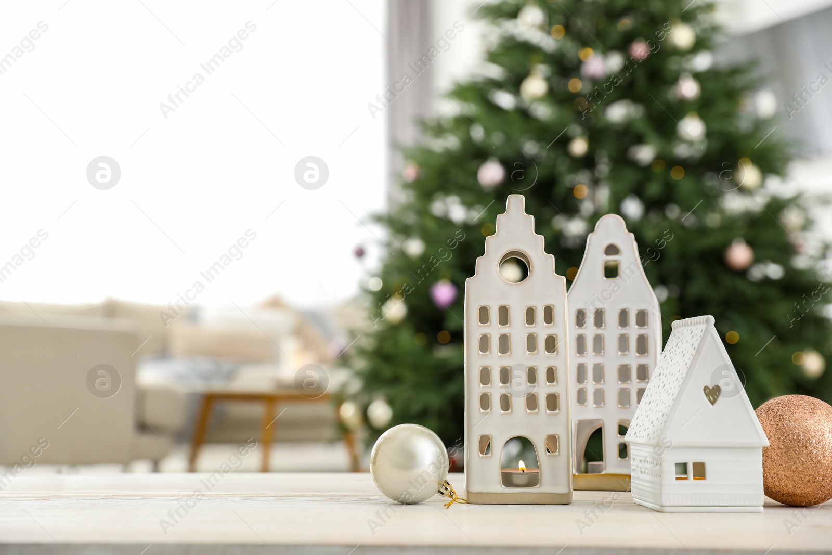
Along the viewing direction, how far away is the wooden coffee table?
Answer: Somewhere near 3.69m.
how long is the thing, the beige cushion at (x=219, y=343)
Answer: It's about 0.53m long.
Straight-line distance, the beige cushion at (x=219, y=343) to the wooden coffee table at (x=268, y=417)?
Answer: Around 1.12m, point to point.
